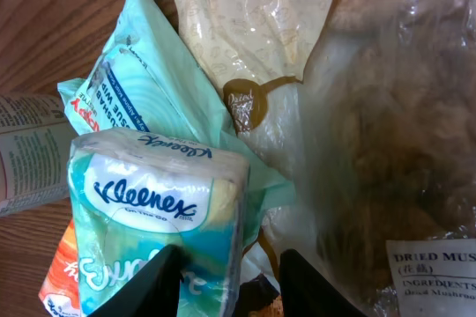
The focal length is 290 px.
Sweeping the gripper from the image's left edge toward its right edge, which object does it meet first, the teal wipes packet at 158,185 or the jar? the jar
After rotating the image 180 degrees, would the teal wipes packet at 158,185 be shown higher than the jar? yes
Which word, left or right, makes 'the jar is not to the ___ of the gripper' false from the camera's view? left
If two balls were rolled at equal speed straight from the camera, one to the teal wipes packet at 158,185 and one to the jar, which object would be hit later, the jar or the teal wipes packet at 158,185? the jar
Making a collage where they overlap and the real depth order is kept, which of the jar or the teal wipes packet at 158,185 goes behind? the jar
